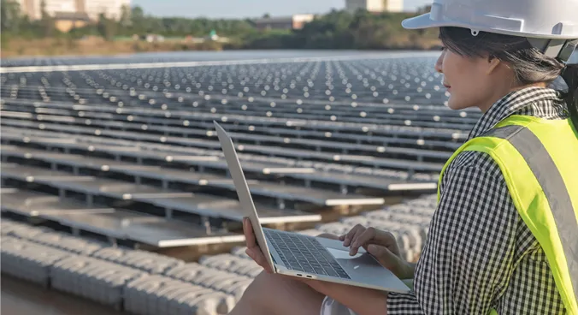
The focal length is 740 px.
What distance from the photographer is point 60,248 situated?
15.3 feet

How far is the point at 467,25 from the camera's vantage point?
158 centimetres

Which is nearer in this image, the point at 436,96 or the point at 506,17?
the point at 506,17

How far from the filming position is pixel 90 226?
5324 mm

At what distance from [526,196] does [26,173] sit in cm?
688

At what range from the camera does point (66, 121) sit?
39.9ft

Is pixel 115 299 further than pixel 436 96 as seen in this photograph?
No

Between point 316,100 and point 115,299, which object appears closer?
point 115,299

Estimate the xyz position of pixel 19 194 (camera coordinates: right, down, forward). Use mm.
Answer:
(-2452, 338, 6742)

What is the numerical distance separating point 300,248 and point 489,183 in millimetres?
742

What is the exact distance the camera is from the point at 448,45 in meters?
1.66

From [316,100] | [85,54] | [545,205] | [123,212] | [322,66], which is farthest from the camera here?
[85,54]

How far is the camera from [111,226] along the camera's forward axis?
5324 millimetres

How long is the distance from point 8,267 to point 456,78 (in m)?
3.68

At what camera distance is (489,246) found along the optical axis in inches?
55.9

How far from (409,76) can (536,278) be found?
22.1 metres

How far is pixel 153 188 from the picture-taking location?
6.95 meters

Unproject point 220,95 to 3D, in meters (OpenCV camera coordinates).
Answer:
(-1.59, -1.43, 17.09)

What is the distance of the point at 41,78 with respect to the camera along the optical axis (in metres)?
23.9

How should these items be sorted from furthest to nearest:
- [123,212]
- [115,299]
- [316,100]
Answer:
[316,100] > [123,212] > [115,299]

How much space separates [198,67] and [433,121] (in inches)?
872

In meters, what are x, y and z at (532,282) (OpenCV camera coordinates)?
(0.48, 0.25, 1.46)

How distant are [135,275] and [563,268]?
9.61 feet
